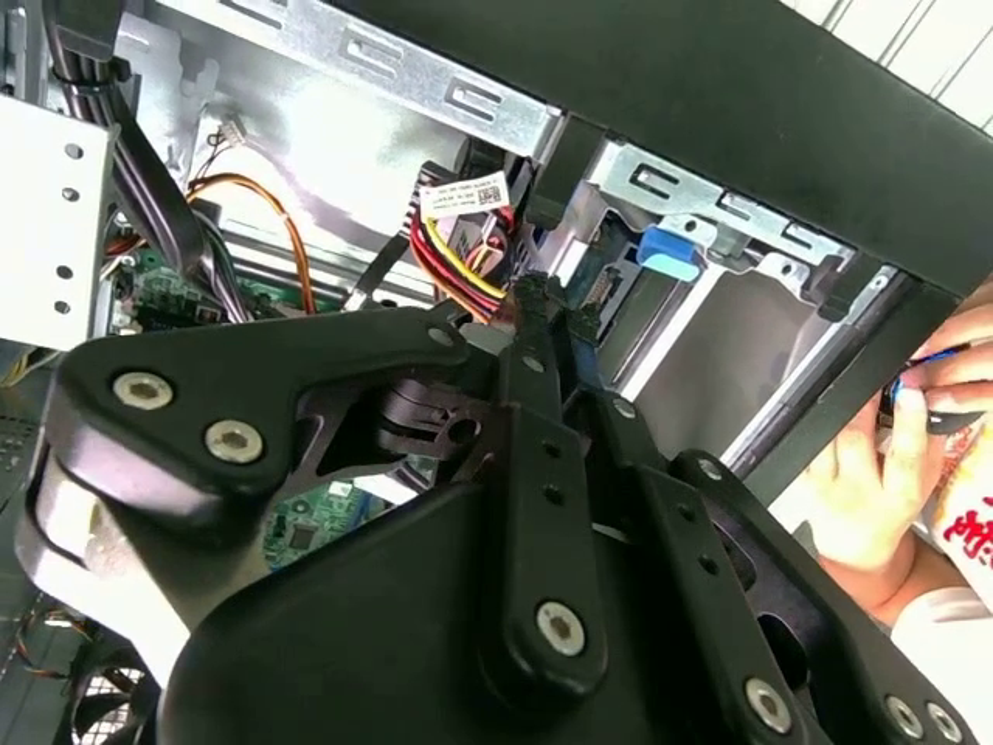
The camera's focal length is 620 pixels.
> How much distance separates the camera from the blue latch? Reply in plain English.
The camera sees the blue latch at a depth of 0.165 metres.
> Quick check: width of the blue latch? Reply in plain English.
The real-world width of the blue latch is close to 0.016 metres.
